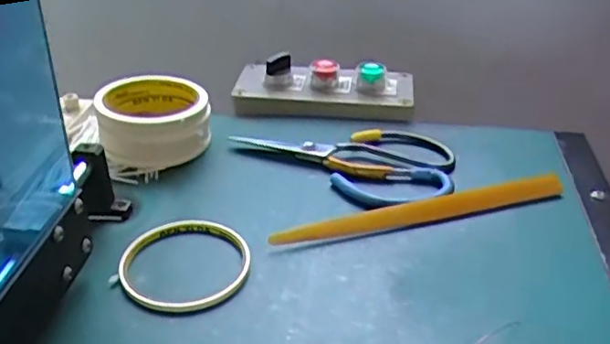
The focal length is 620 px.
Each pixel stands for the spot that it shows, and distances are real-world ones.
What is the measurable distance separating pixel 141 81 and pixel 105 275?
0.218 metres

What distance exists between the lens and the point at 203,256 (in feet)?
1.394

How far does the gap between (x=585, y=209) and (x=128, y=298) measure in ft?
1.119

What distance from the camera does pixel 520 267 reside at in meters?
0.421

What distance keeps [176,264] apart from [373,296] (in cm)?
13.1

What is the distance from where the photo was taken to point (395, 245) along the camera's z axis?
43.8cm

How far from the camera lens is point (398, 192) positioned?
491mm

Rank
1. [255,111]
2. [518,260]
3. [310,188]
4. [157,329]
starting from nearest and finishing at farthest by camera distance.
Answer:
1. [157,329]
2. [518,260]
3. [310,188]
4. [255,111]

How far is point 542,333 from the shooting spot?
370 millimetres

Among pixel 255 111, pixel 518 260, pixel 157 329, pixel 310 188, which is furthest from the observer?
pixel 255 111

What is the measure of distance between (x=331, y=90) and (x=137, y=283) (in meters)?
0.294

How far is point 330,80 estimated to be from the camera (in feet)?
1.983

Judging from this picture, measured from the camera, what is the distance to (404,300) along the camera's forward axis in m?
0.392

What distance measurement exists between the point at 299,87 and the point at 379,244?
22.5cm

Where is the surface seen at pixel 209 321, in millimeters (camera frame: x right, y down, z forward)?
(-58, 91, 379)

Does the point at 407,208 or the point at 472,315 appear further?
the point at 407,208

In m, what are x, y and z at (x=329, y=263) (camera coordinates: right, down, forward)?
(0.016, 0.062, 0.423)

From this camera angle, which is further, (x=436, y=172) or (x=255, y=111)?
(x=255, y=111)

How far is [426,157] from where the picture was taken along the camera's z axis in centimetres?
53.0

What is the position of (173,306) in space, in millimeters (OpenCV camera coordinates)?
(-80, 83, 383)

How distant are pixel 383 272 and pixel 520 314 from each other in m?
0.089

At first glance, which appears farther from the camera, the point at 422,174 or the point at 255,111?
the point at 255,111

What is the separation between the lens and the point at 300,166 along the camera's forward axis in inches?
20.54
